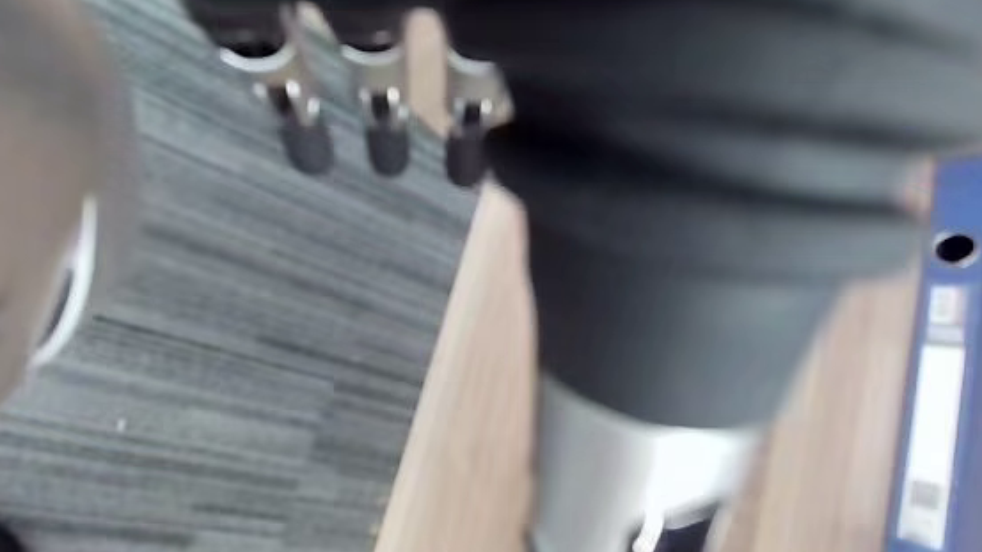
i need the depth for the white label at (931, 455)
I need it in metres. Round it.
Approximately 0.36 metres.
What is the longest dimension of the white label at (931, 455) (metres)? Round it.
Approximately 0.14 metres.
